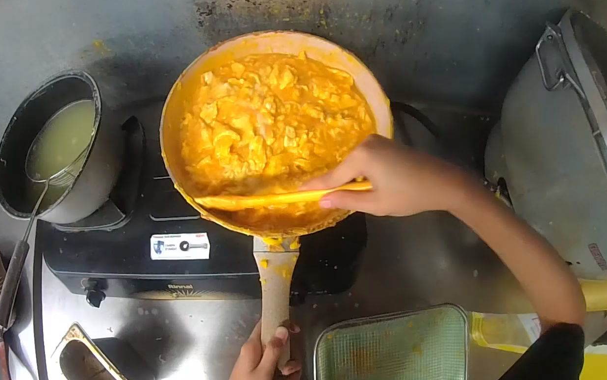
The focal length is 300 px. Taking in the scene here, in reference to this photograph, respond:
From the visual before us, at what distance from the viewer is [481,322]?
481 mm

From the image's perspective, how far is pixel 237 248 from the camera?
1.409 feet

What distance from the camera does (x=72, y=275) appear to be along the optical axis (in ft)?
1.33

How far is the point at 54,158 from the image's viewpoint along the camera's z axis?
1.224 ft

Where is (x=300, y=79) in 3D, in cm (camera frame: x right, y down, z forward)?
(-0.2, -16.2, 42.5)

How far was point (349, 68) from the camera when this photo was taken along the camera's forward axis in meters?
0.43

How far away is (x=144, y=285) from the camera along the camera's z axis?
0.43 meters

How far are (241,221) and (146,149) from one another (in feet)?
0.81

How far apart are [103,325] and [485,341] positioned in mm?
772

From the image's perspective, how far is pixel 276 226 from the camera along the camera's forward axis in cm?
36.6

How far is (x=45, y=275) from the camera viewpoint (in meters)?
0.48

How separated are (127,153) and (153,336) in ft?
1.12

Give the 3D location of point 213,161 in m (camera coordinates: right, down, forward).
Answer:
(-0.117, -0.037, 0.382)

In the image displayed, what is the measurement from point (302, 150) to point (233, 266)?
195mm

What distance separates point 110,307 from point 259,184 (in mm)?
419

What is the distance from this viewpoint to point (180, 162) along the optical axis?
14.44 inches

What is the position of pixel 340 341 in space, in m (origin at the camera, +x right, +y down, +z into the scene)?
(0.072, 0.268, 0.490)

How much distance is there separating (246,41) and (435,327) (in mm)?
603
